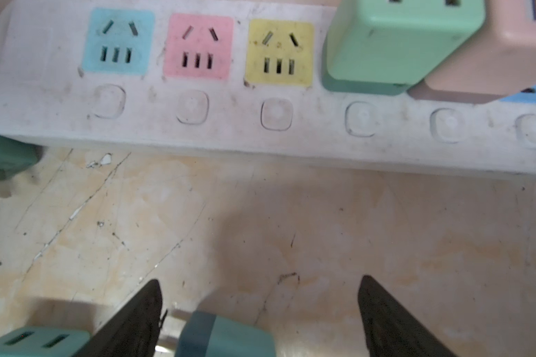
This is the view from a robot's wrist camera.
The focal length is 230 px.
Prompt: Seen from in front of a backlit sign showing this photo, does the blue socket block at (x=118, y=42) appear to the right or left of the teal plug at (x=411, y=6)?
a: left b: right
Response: a

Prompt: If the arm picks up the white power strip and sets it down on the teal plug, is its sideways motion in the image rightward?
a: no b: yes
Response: b

